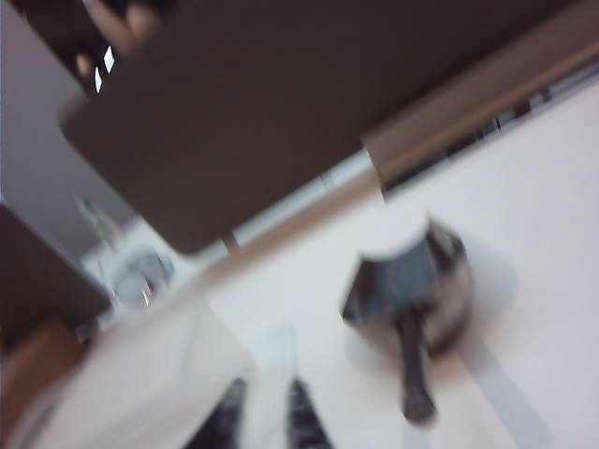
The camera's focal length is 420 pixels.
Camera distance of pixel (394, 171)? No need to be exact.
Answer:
roughly 65 centimetres
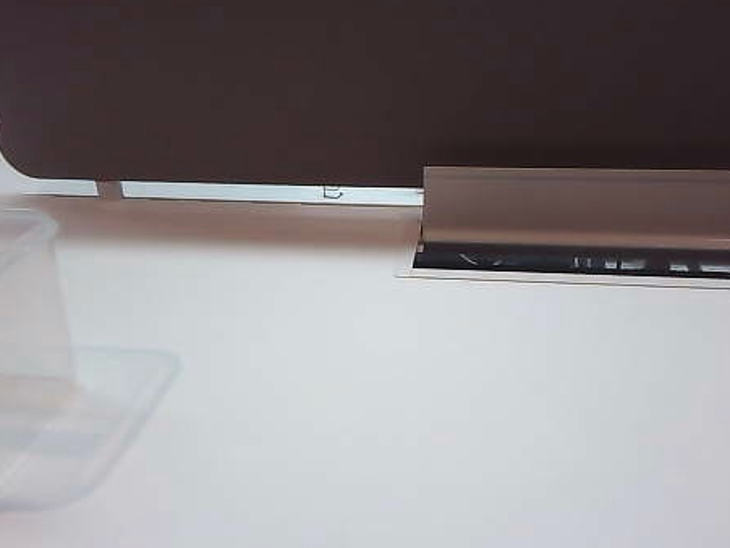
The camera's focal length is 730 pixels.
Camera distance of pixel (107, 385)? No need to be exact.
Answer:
roughly 44 centimetres
